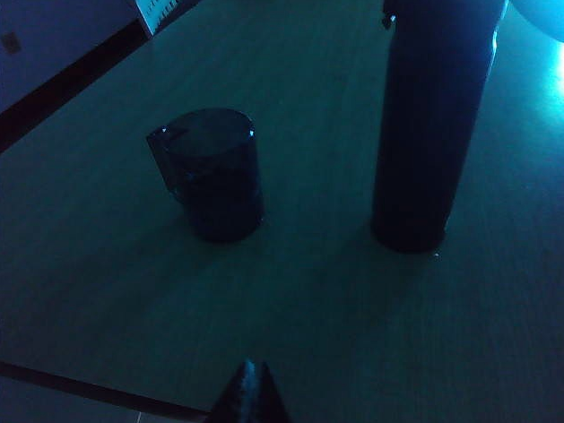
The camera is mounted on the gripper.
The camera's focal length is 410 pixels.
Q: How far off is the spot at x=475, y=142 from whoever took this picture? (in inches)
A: roughly 18.0 in
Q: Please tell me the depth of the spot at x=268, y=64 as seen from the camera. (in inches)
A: roughly 26.2 in
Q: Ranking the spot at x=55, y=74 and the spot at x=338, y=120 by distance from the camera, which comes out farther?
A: the spot at x=55, y=74
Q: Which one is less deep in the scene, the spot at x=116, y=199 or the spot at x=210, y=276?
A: the spot at x=210, y=276
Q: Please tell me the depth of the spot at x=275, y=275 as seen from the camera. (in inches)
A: roughly 13.5 in
